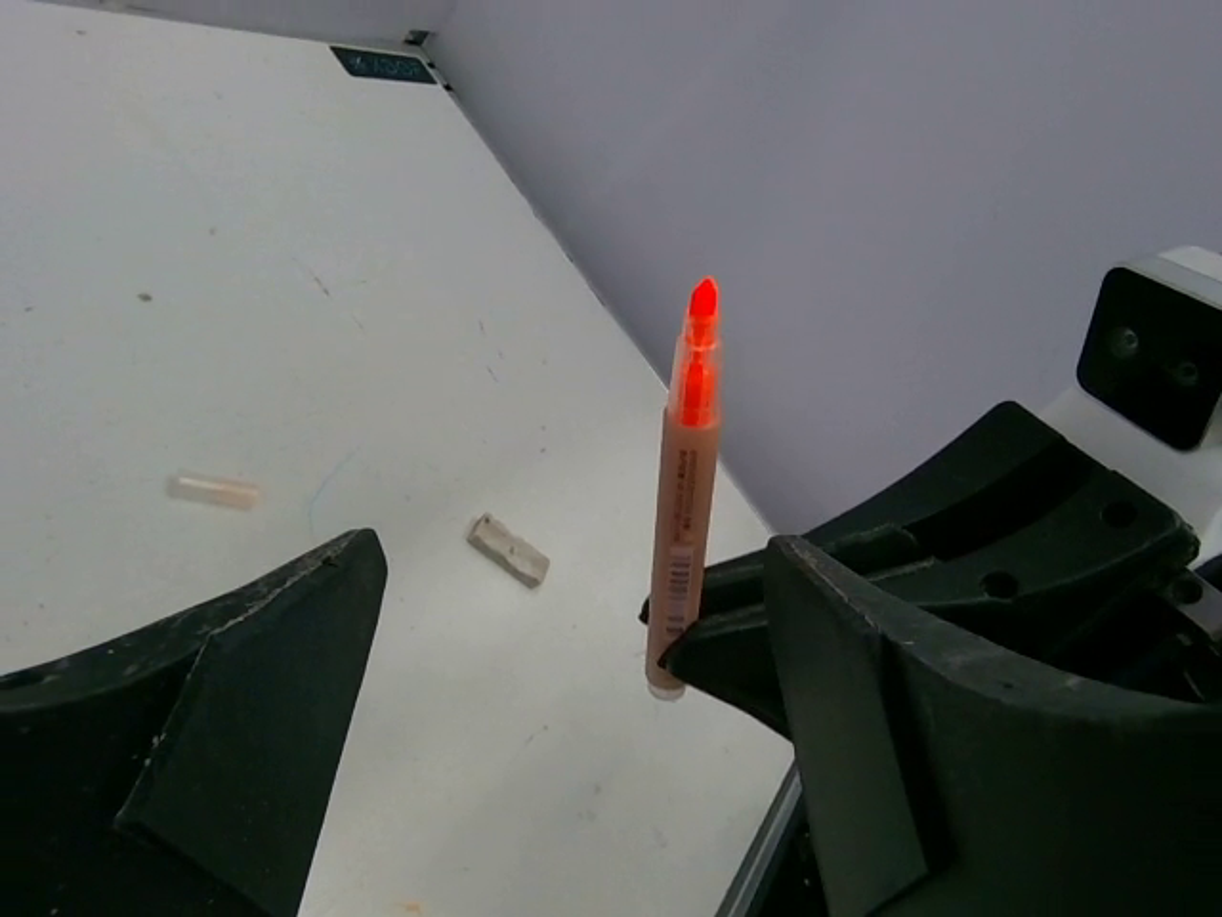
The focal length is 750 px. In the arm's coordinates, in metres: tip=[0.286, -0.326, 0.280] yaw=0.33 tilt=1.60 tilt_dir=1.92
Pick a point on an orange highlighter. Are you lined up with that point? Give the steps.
Orange highlighter: at (694, 405)
Going straight down, the gripper lands at: (178, 834)
Error right in the image: about 0.000 m
Error up in the image: about 0.012 m
Image right, in the arm's axes = (cos(yaw), sin(yaw)) = (cos(0.33), sin(0.33)) = (0.946, 0.324)
Image up, in the arm's axes = (-sin(yaw), cos(yaw)) = (-0.324, 0.946)
Move = error right * image right + error up * image up = 0.000 * (0.946, 0.324) + 0.012 * (-0.324, 0.946) = (-0.004, 0.011) m
Target = tip + move = (0.286, -0.326) + (-0.004, 0.011) = (0.282, -0.315) m
Distance to move = sqrt((-0.004)^2 + 0.011^2) = 0.012 m
Lined up (within 0.02 m)? 0.012 < 0.02, so yes
